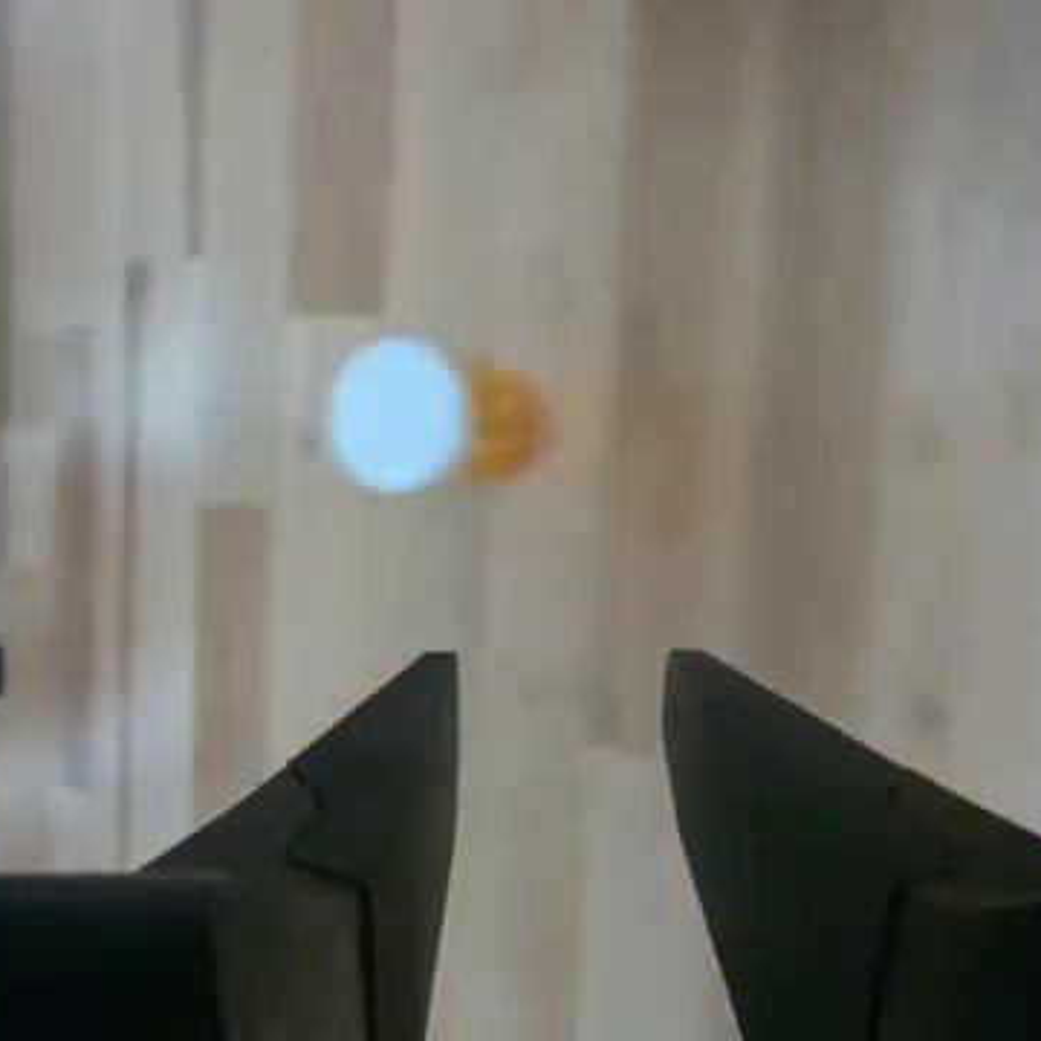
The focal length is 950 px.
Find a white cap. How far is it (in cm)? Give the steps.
Location: (397, 417)
Edges: (397, 339), (397, 493)
Size in the image = 493 − 339 = 154 px
Physical size ≈ 4.4 cm
Depth = focal length × physical size / size in the image = 950 × 4.4 / 154 = 27.1 cm
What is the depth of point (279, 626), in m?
0.38
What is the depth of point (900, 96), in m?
0.27
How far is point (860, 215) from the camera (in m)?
0.27
